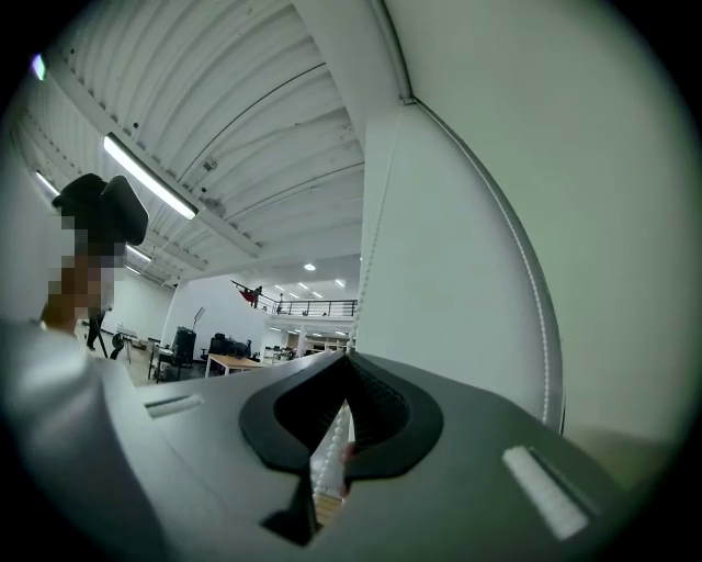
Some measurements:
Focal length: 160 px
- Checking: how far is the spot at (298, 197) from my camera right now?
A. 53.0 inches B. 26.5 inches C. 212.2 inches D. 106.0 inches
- A
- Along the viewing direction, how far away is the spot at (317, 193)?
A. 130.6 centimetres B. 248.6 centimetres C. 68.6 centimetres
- A
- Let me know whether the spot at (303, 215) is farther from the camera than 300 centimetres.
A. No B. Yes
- A
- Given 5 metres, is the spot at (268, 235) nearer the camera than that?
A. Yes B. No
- A
